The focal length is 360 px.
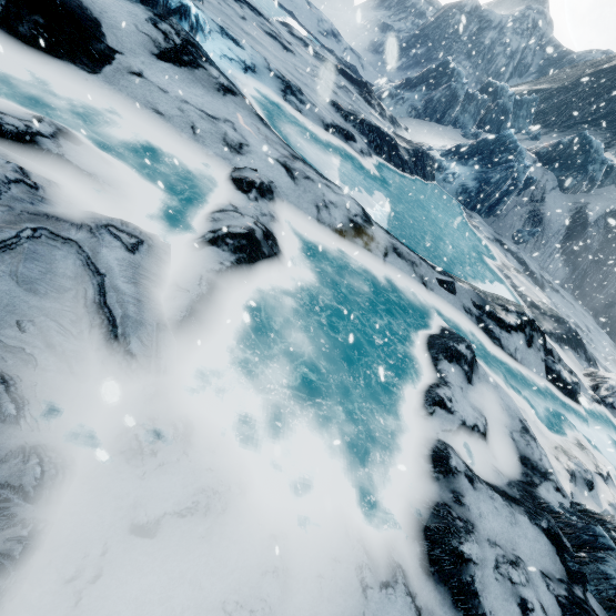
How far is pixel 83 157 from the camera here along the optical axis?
4721 mm

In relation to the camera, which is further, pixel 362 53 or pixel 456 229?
pixel 362 53

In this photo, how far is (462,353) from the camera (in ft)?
23.4

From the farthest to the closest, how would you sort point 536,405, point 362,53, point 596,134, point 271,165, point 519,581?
point 362,53 → point 596,134 → point 536,405 → point 271,165 → point 519,581

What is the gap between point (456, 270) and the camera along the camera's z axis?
13.9m

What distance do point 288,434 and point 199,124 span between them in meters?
6.07

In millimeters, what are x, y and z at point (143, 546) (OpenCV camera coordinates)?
(-1142, 1666, 2534)

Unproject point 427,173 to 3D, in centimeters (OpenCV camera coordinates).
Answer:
(818, -914, 2381)

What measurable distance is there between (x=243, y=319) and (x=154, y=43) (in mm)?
6624

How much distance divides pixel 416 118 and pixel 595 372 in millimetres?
31601

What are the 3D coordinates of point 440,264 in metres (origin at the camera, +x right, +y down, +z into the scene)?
(4.83, -1.58, 12.74)

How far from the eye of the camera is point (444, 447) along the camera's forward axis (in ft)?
16.5

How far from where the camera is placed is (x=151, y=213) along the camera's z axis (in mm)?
5002

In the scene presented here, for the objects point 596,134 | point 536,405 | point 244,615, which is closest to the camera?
point 244,615

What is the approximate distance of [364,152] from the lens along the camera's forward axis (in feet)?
52.9

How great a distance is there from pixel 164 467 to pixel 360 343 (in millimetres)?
4011

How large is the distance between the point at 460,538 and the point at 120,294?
4419 mm

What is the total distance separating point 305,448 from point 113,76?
690 cm

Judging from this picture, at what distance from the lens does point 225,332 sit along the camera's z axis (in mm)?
4367

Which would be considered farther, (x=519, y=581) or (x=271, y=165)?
(x=271, y=165)

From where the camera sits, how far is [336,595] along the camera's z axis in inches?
118

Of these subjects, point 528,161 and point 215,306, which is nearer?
point 215,306

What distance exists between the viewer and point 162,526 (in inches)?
104
